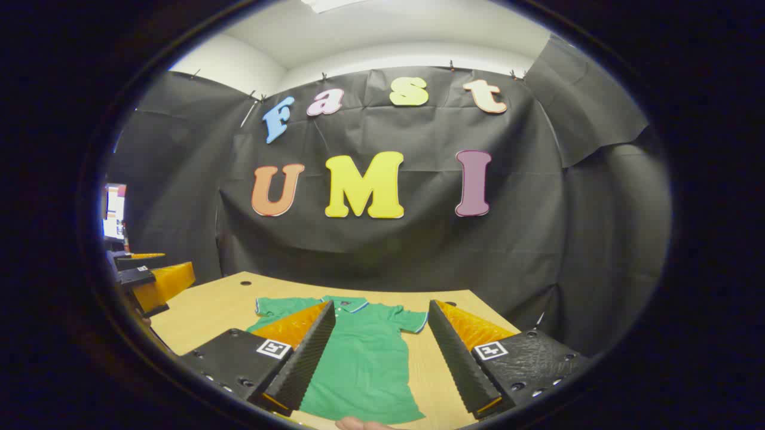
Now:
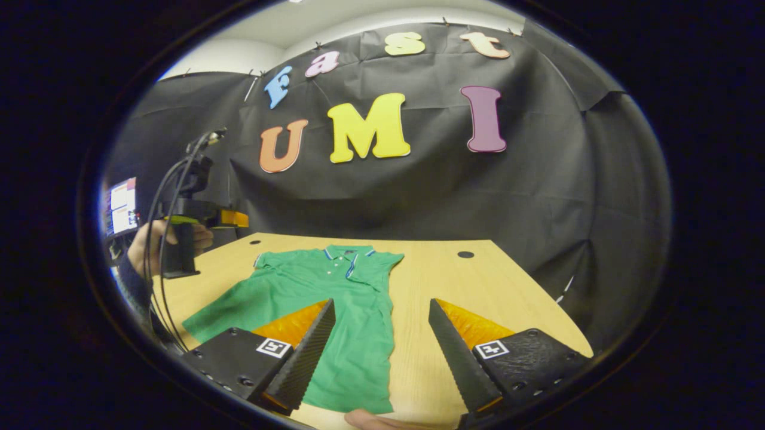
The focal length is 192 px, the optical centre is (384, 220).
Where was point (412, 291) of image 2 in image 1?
[411, 336]
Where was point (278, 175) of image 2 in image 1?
[270, 219]
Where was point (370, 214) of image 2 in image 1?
[360, 267]
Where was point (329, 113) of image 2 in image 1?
[327, 164]
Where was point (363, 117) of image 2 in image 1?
[361, 174]
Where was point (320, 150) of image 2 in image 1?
[316, 200]
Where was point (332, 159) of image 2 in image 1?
[327, 212]
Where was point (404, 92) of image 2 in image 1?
[403, 151]
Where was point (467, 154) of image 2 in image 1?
[454, 217]
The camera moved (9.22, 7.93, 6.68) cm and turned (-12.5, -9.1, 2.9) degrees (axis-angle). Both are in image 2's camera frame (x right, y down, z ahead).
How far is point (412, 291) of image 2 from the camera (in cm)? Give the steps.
Same point in image 1: (411, 336)
Lens distortion: too large to triangulate
Estimated depth ≈ 38.2 cm
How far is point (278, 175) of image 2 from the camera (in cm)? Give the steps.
Same point in image 1: (270, 219)
Lens distortion: too large to triangulate
Estimated depth ≈ 80.3 cm
